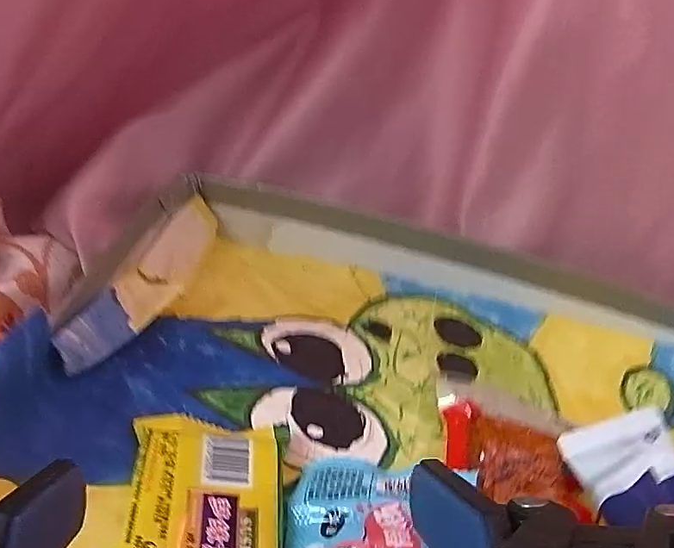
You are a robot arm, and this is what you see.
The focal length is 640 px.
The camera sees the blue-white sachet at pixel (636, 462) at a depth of 21.5 cm.
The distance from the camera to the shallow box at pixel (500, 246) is 32.2 cm.
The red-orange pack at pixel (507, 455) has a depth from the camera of 22.7 cm.
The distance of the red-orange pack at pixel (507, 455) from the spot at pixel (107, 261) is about 17.8 cm.
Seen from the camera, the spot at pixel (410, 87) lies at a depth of 34.8 cm.
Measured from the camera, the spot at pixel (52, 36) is 26.6 cm away.
